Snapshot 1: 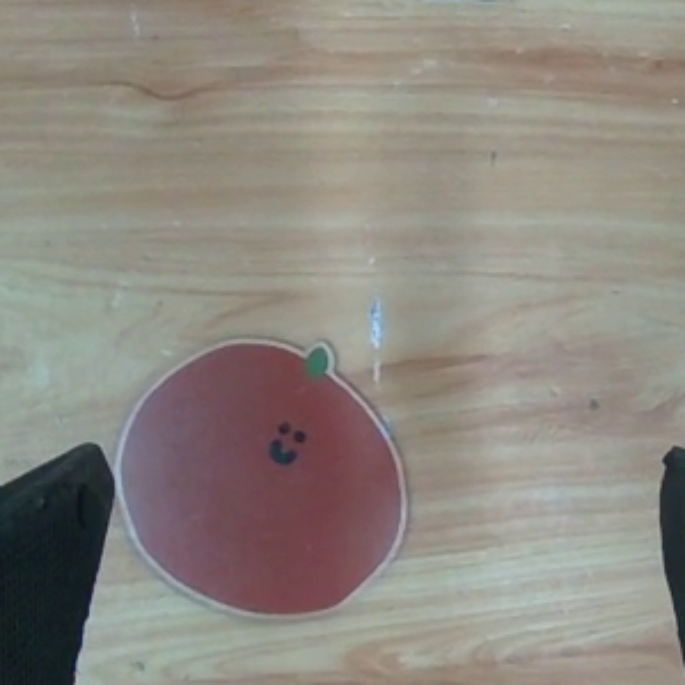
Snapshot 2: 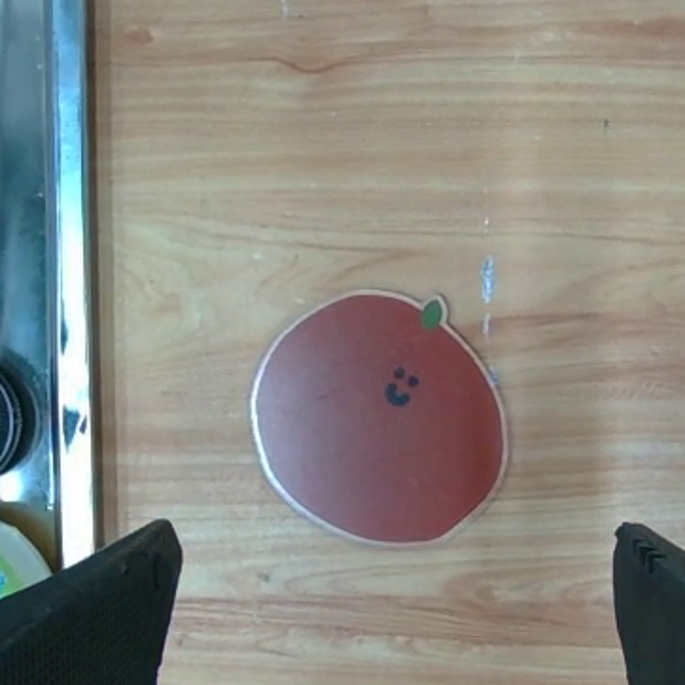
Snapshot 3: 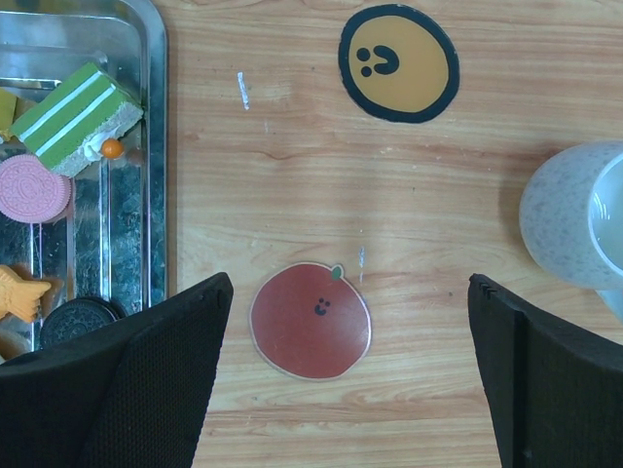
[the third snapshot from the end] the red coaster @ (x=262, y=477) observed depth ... 12 inches
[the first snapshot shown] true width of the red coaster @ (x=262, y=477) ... 3 inches
